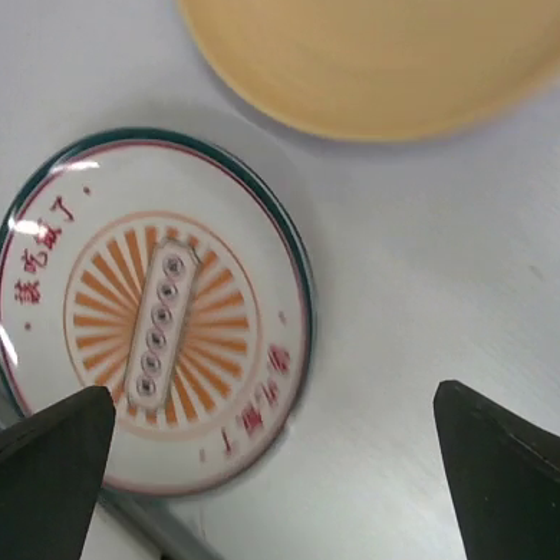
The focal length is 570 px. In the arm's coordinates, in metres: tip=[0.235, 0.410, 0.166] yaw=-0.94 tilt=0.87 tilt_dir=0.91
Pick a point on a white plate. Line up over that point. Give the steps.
White plate: at (144, 237)
Where the gripper would land: (366, 350)
Error right in the image ≈ -0.111 m
Error up in the image ≈ 0.056 m
Image right, in the arm's axes = (cos(yaw), sin(yaw)) = (cos(-0.94), sin(-0.94)) = (0.590, -0.808)
Image up, in the arm's axes = (-sin(yaw), cos(yaw)) = (0.808, 0.590)
Move = error right × image right + error up × image up = -0.111 × (0.590, -0.808) + 0.056 × (0.808, 0.590) = (-0.020, 0.123) m
New position = tip + move = (0.235, 0.410) + (-0.020, 0.123) = (0.215, 0.533) m
Distance to move = √((-0.020)² + 0.123²) = 0.125 m
Lined up to begin with (within 0.02 m)? 0.125 ≥ 0.02, so no
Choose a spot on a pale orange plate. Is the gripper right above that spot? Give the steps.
Pale orange plate: at (345, 55)
Where the gripper would land: (366, 350)
Error right in the image ≈ -0.004 m
Error up in the image ≈ 0.130 m
Image right, in the arm's axes = (cos(yaw), sin(yaw)) = (cos(-0.94), sin(-0.94)) = (0.590, -0.808)
Image up, in the arm's axes = (-sin(yaw), cos(yaw)) = (0.808, 0.590)
Move = error right × image right + error up × image up = -0.004 × (0.590, -0.808) + 0.130 × (0.808, 0.590) = (0.103, 0.080) m
New position = tip + move = (0.235, 0.410) + (0.103, 0.080) = (0.338, 0.490) m
Distance to move = √(0.103² + 0.080²) = 0.130 m
Lined up (within 0.02 m)? 0.130 ≥ 0.02, so no
